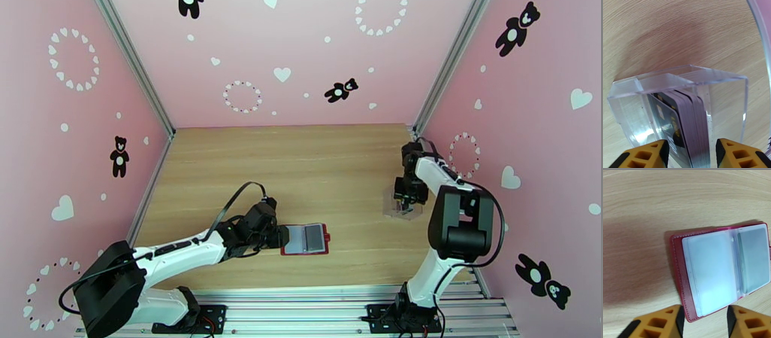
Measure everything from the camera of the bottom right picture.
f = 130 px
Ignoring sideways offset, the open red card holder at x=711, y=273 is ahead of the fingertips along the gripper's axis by 57 mm.
